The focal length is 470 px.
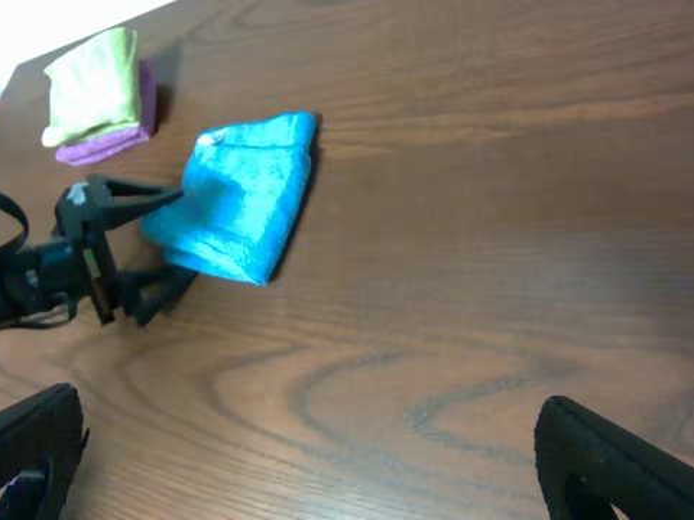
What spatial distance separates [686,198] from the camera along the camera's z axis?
1.033ft

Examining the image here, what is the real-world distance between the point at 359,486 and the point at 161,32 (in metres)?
0.682

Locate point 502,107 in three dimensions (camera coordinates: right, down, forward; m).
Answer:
(0.126, -0.125, 0.395)

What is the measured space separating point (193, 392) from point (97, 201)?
183 mm

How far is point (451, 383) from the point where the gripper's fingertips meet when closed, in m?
0.250

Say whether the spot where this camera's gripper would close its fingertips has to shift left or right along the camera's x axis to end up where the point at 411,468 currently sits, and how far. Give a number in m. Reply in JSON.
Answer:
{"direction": "right", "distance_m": 0.050}

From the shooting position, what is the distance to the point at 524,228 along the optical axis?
1.143 ft

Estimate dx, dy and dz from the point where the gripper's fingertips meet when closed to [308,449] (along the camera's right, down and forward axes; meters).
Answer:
(-0.020, 0.107, 0.252)

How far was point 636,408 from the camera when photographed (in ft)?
0.925

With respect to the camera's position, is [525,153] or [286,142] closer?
[525,153]

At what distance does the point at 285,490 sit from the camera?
342 millimetres

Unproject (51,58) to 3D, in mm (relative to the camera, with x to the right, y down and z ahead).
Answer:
(-558, -381, 832)

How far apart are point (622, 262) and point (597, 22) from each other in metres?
0.208

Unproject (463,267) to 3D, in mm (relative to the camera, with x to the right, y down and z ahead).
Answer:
(85, 6, 355)

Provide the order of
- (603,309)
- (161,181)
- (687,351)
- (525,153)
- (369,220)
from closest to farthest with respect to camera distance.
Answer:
(687,351) < (603,309) < (525,153) < (369,220) < (161,181)

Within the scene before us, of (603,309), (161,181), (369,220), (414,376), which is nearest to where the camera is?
(603,309)

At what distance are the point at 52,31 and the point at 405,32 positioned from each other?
0.755 m

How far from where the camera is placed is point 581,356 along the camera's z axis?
303 millimetres

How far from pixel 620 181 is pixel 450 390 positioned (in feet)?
0.605

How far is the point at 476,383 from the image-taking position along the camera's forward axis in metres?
0.320

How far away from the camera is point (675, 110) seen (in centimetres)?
33.9

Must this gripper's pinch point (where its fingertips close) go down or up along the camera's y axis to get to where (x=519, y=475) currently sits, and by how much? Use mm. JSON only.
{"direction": "down", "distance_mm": 95}

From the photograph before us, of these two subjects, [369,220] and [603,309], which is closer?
[603,309]

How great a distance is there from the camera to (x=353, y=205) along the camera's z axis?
1.366ft

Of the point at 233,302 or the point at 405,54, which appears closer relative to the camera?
the point at 233,302

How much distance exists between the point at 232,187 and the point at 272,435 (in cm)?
24.2

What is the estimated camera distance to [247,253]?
1.335ft
